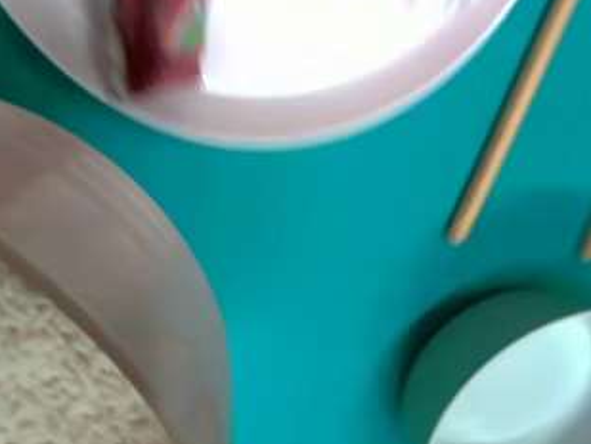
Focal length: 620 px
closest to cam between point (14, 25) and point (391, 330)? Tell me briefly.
Point (14, 25), by the look of it.

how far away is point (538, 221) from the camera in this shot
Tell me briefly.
26.2 cm or so.

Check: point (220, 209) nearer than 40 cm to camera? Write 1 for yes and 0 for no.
1

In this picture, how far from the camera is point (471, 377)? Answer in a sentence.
Its depth is about 21.9 cm.

